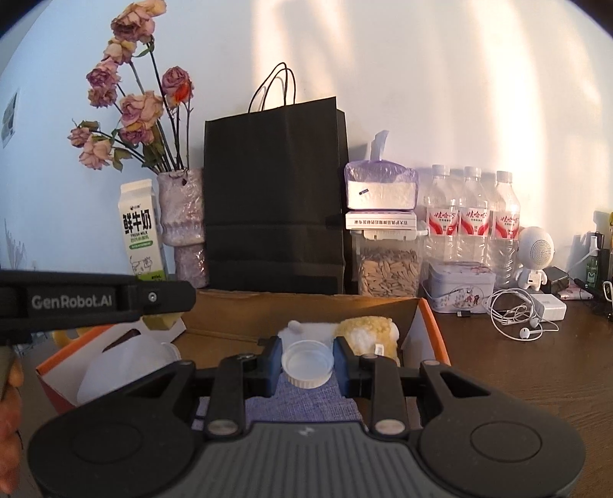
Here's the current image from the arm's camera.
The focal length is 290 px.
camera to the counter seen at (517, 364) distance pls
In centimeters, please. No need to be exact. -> 26 centimetres
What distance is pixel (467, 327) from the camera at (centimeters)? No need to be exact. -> 35 centimetres
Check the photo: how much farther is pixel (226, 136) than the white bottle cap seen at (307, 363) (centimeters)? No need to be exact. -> 32 centimetres
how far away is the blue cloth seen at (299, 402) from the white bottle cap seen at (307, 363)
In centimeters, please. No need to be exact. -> 8 centimetres
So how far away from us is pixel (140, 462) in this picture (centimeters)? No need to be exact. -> 4 centimetres
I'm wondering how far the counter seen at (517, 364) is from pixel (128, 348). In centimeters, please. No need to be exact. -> 40 centimetres
